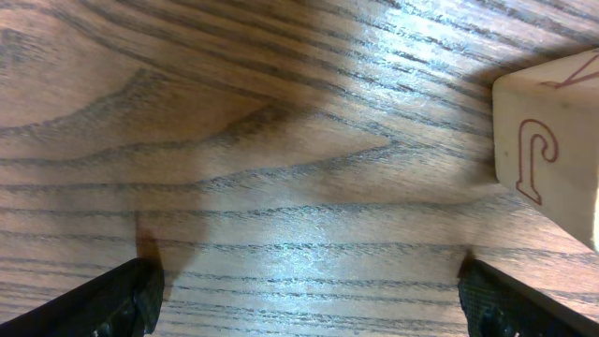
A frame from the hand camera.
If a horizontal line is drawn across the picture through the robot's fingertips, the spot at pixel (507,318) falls below it.
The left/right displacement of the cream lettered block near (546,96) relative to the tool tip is 0.047 m right.
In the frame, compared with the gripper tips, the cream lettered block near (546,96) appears higher.
